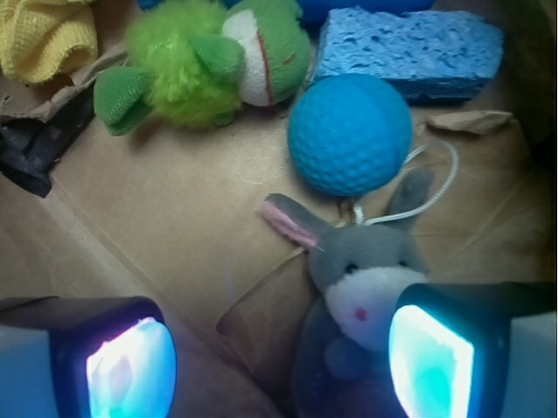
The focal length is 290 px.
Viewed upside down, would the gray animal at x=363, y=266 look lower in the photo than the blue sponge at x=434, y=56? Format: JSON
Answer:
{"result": "no"}
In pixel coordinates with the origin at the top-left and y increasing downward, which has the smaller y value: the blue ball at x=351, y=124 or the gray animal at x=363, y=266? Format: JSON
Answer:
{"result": "the blue ball"}
